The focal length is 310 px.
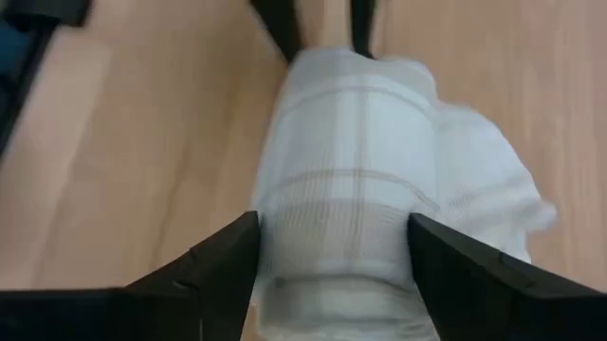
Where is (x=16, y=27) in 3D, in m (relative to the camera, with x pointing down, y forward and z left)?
(-0.098, 0.209, 0.197)

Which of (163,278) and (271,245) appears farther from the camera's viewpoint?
(271,245)

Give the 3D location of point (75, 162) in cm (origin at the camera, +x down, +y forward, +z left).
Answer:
(-0.6, 18.8, 14.2)

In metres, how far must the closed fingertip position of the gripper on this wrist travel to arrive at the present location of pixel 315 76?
0.069

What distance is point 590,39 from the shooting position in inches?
8.11

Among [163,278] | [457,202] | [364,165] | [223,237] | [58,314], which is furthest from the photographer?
[457,202]

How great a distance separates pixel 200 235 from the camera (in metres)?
0.178

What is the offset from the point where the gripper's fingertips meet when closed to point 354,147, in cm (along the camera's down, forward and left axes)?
(-2.7, 0.2, -0.7)

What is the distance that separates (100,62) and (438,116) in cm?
22.4

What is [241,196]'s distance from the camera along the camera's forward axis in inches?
7.19

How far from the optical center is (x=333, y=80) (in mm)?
133

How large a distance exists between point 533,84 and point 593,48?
2.00 inches

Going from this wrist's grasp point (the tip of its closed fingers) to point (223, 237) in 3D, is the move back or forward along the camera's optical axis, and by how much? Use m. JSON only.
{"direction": "back", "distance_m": 0.026}

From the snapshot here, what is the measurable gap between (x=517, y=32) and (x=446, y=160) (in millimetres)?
109

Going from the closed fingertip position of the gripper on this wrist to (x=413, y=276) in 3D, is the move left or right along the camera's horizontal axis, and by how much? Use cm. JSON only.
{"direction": "right", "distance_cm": 2.3}

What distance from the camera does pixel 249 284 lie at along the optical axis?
0.299ft

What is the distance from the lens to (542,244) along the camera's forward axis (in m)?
0.176

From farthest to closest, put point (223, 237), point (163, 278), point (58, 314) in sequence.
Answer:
1. point (223, 237)
2. point (163, 278)
3. point (58, 314)

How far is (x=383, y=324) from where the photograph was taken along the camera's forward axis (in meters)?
0.095

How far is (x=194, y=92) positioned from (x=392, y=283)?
16.7 cm

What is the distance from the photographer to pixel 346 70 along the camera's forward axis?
0.449 ft

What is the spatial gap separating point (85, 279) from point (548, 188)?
275 millimetres

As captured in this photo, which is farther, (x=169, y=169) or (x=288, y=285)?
(x=169, y=169)

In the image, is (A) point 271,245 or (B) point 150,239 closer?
(A) point 271,245

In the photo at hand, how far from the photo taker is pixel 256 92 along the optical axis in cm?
19.8

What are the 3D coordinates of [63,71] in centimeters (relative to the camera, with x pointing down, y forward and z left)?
(-6.7, 20.2, 16.1)

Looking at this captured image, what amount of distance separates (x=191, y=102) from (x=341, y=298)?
15.7cm
